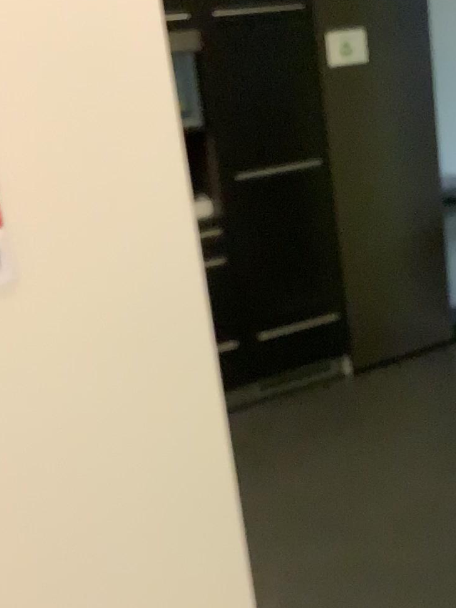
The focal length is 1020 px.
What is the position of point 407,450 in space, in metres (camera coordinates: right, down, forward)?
(0.70, 0.57, 3.93)

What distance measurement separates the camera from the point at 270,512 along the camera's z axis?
3521 millimetres

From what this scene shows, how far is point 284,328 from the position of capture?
188 inches

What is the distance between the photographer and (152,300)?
1.32m

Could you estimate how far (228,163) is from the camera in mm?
4507

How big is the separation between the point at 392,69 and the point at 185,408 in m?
3.85

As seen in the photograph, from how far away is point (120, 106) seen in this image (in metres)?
1.28

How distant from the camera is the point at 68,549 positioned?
123 cm

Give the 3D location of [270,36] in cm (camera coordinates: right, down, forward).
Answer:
(19, -116, 460)

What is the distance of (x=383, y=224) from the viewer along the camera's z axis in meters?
4.98

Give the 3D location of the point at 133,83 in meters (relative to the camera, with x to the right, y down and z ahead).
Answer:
(-0.11, -0.27, 1.29)

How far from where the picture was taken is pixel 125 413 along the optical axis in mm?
1296

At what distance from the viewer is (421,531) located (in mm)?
3209
